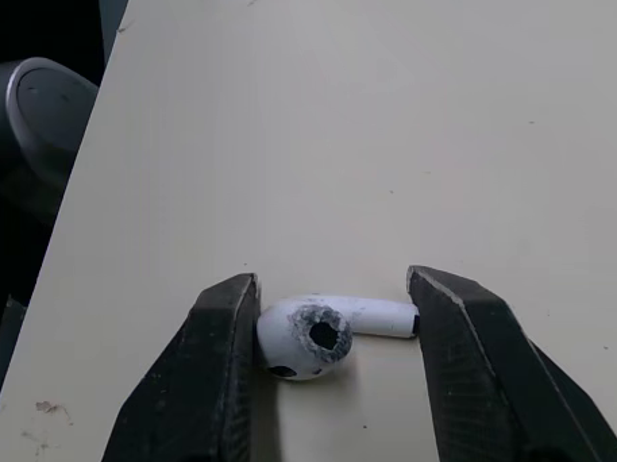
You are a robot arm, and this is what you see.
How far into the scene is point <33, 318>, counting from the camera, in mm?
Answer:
101 millimetres
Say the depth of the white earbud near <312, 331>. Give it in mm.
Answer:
86 millimetres
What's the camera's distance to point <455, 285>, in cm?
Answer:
9 centimetres
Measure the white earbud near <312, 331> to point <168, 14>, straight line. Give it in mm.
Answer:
122 millimetres
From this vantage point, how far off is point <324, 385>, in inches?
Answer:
4 inches
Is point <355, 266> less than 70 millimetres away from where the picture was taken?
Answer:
no
